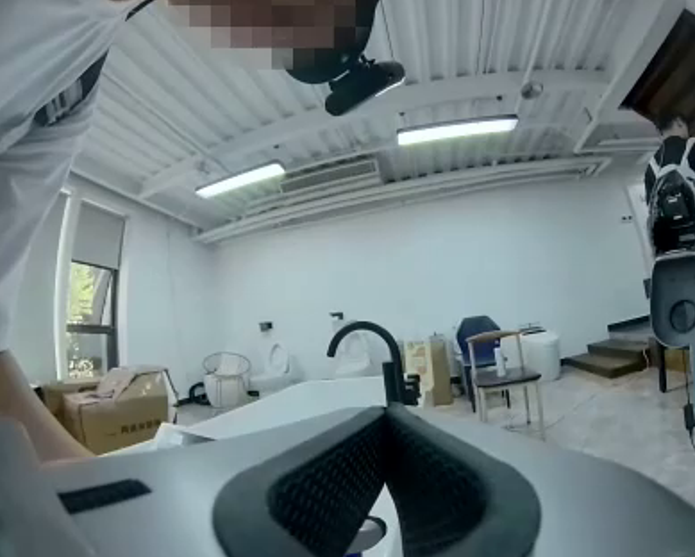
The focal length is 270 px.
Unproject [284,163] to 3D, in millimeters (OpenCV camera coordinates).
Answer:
(-782, -1386, 3118)

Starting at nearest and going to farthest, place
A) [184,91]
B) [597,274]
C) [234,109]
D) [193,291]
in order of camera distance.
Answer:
[184,91], [234,109], [597,274], [193,291]

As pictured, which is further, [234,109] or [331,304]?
[331,304]

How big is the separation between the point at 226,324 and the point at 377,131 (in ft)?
11.571

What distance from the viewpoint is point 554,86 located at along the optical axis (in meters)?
1.631

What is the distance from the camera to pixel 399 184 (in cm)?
324.6

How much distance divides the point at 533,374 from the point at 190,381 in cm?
409.0

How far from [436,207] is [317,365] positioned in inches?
105.60

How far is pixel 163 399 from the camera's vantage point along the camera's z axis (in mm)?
2022

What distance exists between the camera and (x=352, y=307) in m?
3.571

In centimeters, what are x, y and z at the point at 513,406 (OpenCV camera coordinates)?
(141.5, 114.1, 195.7)

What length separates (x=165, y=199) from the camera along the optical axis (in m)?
3.381

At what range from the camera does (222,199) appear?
371.5cm

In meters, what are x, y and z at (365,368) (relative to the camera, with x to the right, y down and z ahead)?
(0.181, 0.989, 2.871)

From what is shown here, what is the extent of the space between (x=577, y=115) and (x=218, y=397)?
5.516m

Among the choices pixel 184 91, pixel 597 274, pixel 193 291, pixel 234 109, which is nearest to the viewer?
pixel 184 91

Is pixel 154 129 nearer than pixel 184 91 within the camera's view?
No

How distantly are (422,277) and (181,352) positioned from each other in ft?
11.378

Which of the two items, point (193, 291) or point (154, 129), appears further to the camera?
point (193, 291)

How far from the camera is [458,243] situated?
10.724ft

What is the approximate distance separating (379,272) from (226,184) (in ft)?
7.066

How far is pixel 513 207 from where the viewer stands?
310.4 centimetres

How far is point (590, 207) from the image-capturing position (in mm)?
2764
